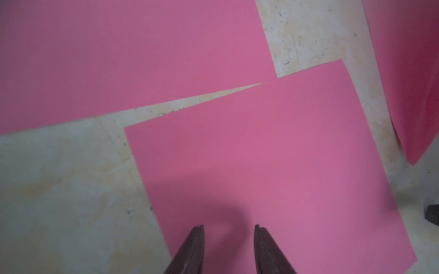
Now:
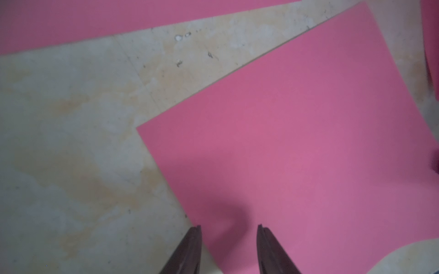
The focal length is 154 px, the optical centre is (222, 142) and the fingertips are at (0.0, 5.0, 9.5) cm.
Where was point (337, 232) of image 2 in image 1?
out of view
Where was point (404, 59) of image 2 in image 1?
[373, 124]
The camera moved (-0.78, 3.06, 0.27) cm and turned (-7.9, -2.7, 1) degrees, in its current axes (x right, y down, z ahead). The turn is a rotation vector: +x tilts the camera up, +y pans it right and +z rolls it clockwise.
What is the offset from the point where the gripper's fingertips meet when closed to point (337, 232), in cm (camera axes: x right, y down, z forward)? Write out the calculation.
Same point in image 1: out of view, so can't triangulate
Estimated depth ≈ 12.1 cm
Right of the camera ≈ 9.0 cm
Down from the camera ≈ 6.6 cm
Offset = (right, down, depth) - fingertips = (9.0, 6.6, 12.1) - (0.0, 5.0, 9.5) = (9.0, 1.6, 2.6) cm
If I closed now, would that point be between the fingertips? no
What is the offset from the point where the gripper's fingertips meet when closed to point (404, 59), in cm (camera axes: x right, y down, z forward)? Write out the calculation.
Same point in image 1: (373, 124)
Lens distortion: small, but non-square pixels can throw off triangulation
Estimated depth ≈ 13.0 cm
Right of the camera ≈ 15.4 cm
Down from the camera ≈ -6.7 cm
Offset = (right, down, depth) - fingertips = (15.4, -6.7, 13.0) - (0.0, 5.0, 9.5) = (15.4, -11.7, 3.5) cm
If I closed now, would that point be between the fingertips? no
